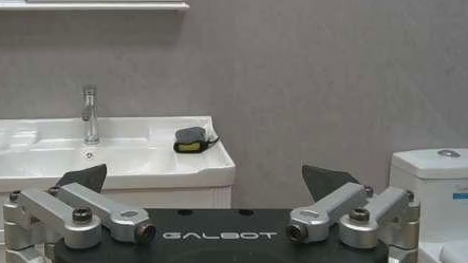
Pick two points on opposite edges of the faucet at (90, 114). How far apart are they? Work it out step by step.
True size ≈ 19.7 cm
Edges: (89, 84), (92, 143)
Size in the image = √((92 - 89)² + (143 - 84)²) = 59 px
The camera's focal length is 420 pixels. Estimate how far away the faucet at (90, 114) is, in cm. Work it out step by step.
Distance from the camera = focal length × true size / size in the image = 420 × 19.7 / 59 = 140.2 cm
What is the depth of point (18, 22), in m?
1.377
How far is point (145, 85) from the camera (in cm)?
143.5
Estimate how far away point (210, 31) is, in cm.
143.1
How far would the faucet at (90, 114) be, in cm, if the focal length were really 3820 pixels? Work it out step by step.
Distance from the camera = focal length × true size / size in the image = 3820 × 19.7 / 59 = 1275.5 cm
